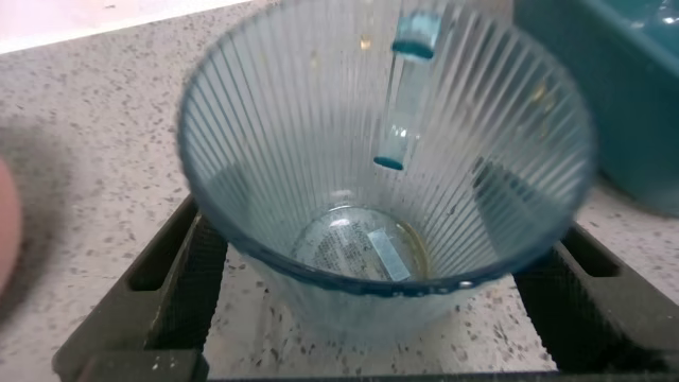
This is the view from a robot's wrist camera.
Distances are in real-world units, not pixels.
How far is the point at (159, 127) away from the point at (73, 211)?
=> 6.6 cm
How far is the point at (37, 136) away from the point at (138, 125)?
=> 6.1 cm
How far is the point at (73, 91) away from the point at (463, 365)?
=> 28.1 cm
Find the depth of the point at (99, 127).
=> Approximately 21.1 cm.
Which one's nearer, the point at (37, 136) or the point at (463, 365)?
=> The nearer one is the point at (463, 365).
